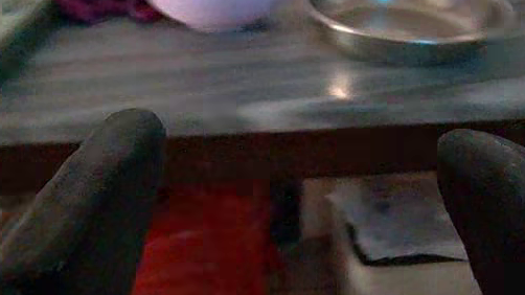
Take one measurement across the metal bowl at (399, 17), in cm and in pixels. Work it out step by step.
Real size ≈ 14.4 cm
Edges: (311, 14), (510, 22)
Size in pixels = √((510 − 311)² + (22 − 14)²) = 199 px
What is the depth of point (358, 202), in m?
0.83
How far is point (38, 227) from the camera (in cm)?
6.1
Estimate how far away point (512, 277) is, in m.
0.07
